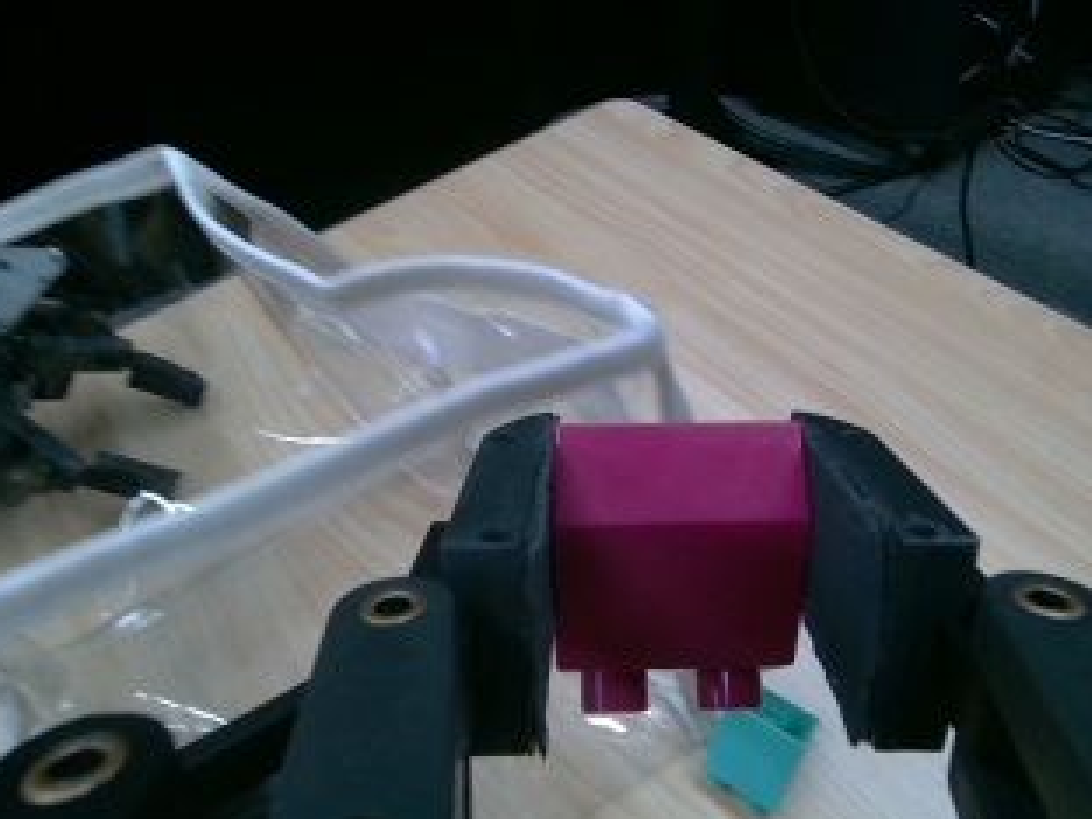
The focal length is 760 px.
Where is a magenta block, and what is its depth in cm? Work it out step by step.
Position in the image: (673, 540)
Edges: (682, 425), (682, 666)
Size in the image = 666 − 425 = 241 px
Actual size ≈ 2.9 cm
Distance from the camera = focal length × actual size ÷ size in the image = 760 × 2.9 ÷ 241 = 9.1 cm
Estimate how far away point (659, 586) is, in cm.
8.7
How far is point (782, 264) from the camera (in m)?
0.492
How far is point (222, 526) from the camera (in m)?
0.136
